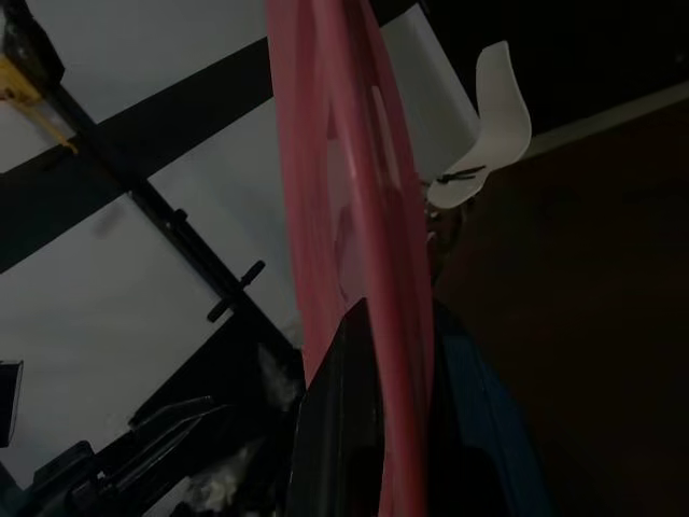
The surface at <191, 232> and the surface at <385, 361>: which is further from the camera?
the surface at <191, 232>

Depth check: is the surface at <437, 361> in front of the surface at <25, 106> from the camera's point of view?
yes

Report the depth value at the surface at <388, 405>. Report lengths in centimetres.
about 6.8 centimetres

